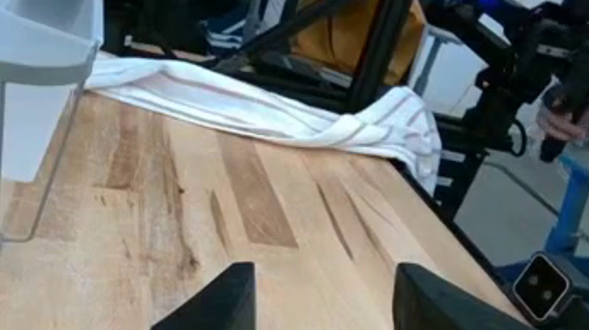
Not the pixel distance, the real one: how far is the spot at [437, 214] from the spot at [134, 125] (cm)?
34.0
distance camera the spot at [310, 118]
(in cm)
71.7
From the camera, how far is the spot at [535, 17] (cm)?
80.4
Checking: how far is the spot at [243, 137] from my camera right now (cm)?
64.7
